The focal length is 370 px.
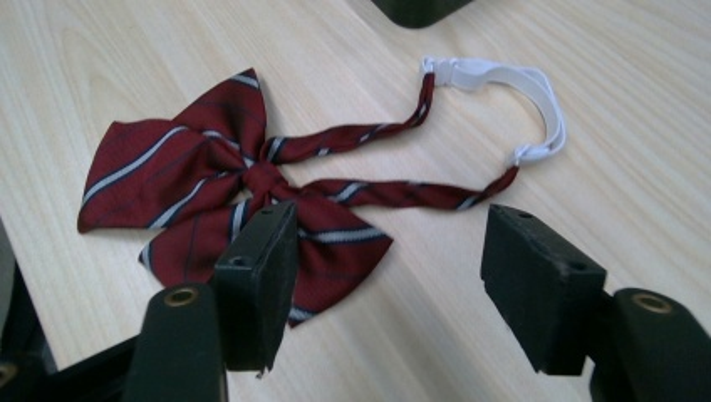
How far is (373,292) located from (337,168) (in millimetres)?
63

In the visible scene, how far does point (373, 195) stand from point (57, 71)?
7.72 inches

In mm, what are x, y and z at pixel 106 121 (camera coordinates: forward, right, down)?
(196, -134, -43)

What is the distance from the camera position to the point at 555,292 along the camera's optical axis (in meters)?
0.071

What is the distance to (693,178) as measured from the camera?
179mm

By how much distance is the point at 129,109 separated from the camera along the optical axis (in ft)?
0.649

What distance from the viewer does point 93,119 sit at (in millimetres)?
197

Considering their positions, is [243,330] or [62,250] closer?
[243,330]

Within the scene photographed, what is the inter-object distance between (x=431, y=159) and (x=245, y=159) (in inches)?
3.57

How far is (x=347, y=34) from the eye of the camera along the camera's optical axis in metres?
0.211

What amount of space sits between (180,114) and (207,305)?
15.6cm

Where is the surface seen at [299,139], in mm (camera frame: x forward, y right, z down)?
(181, -28, -30)

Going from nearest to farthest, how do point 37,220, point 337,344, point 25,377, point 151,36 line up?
point 25,377 < point 337,344 < point 37,220 < point 151,36

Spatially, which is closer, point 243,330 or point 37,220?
point 243,330

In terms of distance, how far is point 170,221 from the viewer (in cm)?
16.3

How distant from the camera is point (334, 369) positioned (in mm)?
153

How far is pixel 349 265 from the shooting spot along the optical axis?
0.158 meters
